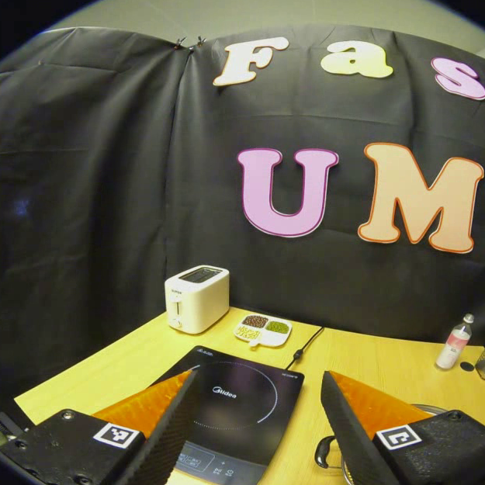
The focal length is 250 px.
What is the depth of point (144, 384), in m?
0.429
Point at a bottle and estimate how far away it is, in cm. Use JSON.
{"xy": [460, 334], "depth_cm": 45.5}
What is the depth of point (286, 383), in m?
0.434
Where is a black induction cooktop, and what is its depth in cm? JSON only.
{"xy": [250, 389], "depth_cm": 41.0}
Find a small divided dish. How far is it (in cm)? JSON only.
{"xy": [260, 330], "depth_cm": 68.5}
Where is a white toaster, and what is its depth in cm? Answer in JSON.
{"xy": [195, 287], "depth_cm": 62.7}
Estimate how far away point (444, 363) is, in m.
0.481
